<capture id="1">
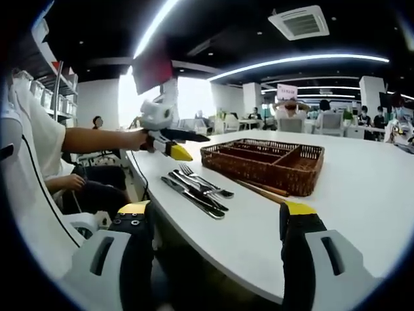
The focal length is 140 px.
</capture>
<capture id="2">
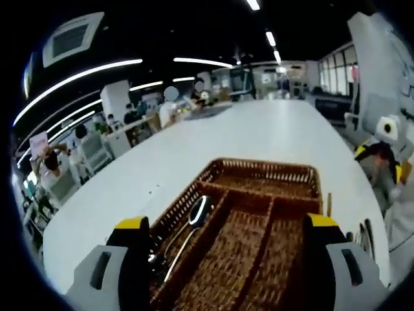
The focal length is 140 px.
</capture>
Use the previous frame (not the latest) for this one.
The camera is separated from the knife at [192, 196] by 26.5cm.
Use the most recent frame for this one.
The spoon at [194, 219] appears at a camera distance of 22.0cm.
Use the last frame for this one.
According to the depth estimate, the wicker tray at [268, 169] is 30.0cm from the camera.
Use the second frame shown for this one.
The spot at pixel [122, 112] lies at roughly 293.2cm from the camera.
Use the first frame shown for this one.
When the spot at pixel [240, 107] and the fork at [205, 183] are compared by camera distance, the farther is the spot at pixel [240, 107].
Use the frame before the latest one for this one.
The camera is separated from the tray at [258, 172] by 28.6cm.
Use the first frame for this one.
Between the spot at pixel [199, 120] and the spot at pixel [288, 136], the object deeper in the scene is the spot at pixel [199, 120].
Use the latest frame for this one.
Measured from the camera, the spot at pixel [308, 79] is 349.5cm away.
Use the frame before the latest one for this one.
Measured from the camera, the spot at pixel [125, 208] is 9.3cm away.
